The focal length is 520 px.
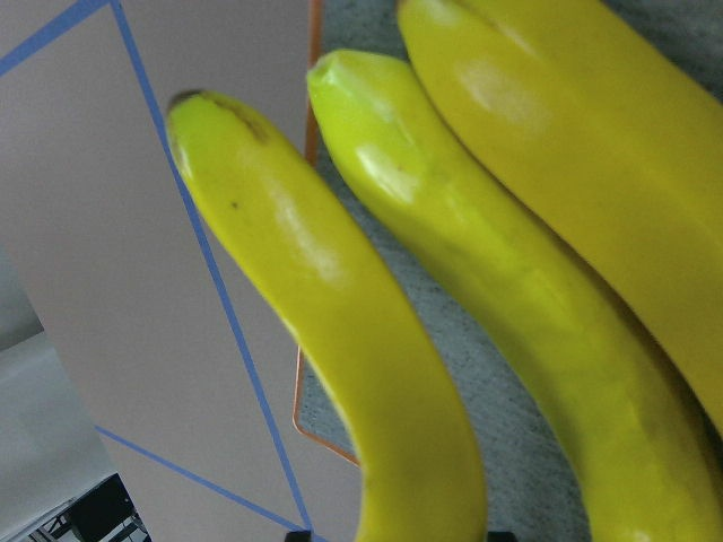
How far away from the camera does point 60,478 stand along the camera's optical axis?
114.0 centimetres

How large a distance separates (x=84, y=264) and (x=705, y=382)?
1.575 feet

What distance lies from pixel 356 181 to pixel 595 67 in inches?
2.36

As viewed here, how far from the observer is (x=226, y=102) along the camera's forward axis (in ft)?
0.419

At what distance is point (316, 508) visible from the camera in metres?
0.397

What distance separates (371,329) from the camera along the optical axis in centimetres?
11.3

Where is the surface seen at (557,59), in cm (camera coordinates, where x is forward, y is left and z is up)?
(9.8, -3.7, 4.0)

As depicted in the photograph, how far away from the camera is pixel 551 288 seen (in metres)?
0.118

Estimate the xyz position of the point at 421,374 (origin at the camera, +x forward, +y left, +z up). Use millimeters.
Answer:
(113, -13, -22)

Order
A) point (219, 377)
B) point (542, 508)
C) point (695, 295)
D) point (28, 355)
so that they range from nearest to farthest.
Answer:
point (695, 295) → point (542, 508) → point (219, 377) → point (28, 355)

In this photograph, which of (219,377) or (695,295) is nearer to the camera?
(695,295)

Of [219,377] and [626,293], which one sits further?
[219,377]

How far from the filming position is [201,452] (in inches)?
19.18

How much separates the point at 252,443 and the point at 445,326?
0.947ft

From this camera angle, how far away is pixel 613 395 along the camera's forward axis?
119 mm

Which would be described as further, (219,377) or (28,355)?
(28,355)

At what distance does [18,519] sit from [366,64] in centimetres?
132.8

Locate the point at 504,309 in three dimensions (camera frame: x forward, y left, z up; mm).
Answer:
(126, -34, -9)

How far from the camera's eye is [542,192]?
11.1 cm

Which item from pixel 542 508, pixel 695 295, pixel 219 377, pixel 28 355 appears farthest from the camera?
pixel 28 355

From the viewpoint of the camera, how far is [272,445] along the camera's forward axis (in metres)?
0.397

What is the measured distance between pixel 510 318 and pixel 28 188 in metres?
0.483

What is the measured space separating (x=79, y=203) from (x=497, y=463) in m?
0.381
